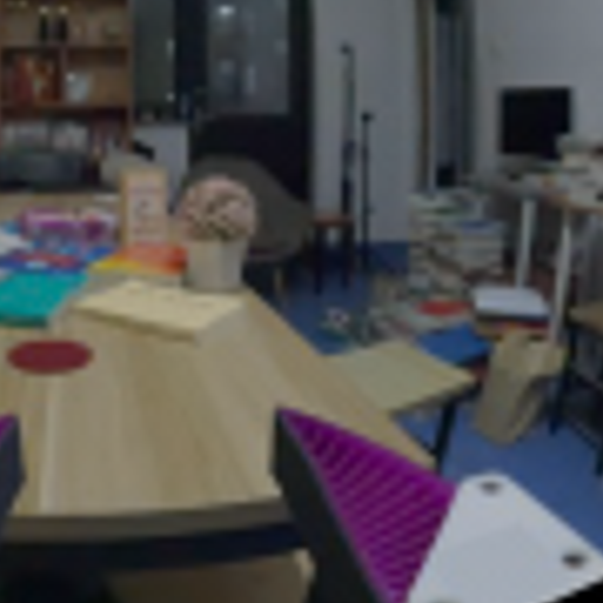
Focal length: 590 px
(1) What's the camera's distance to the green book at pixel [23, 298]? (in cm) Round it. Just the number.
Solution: 70
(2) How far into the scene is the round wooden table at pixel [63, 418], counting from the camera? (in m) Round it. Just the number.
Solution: 0.46
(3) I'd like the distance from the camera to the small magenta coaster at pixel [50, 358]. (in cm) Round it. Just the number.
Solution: 57
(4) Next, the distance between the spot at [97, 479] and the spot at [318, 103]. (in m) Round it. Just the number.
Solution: 3.85
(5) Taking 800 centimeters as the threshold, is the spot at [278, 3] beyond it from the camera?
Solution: no
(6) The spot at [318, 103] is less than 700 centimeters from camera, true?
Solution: yes
